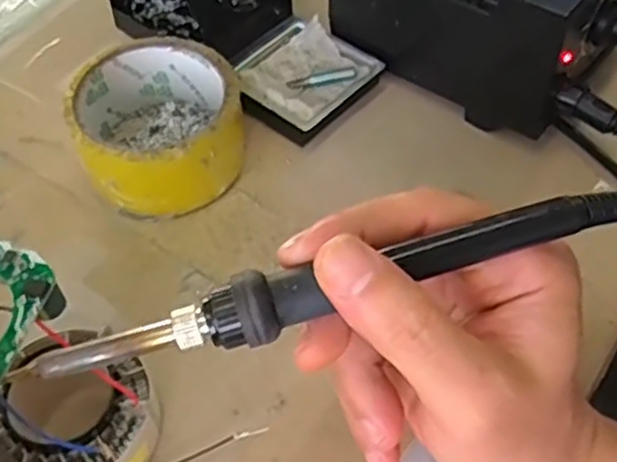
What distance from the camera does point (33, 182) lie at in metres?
0.387

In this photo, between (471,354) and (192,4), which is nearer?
(471,354)

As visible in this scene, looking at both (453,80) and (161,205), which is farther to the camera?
(453,80)

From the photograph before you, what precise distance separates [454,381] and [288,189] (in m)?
0.195

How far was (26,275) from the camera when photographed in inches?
9.50

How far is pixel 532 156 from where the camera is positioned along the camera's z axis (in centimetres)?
38.6

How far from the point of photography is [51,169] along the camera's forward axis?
0.390 meters

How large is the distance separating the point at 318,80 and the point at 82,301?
0.567 feet

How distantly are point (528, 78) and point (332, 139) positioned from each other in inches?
4.26

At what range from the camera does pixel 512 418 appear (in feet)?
0.692

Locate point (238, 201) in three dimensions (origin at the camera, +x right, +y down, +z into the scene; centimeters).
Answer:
(-3.7, -1.5, 37.4)

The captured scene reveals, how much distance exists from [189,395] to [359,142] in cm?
16.9

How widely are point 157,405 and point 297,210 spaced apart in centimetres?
12.0

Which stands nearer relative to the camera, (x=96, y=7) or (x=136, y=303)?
(x=136, y=303)

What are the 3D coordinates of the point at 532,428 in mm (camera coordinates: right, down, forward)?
(69, 61, 219)

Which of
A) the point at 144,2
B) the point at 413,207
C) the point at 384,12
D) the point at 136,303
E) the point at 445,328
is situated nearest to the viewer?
the point at 445,328

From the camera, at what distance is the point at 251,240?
36.0cm

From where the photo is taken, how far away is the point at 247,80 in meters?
0.401

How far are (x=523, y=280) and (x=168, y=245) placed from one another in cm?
19.4

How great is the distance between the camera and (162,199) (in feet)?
1.162

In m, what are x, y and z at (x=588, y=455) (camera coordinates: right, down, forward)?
(0.095, 0.076, 0.242)

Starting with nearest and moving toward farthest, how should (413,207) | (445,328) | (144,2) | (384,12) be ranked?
(445,328), (413,207), (384,12), (144,2)

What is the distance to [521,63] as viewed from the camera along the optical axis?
0.357m
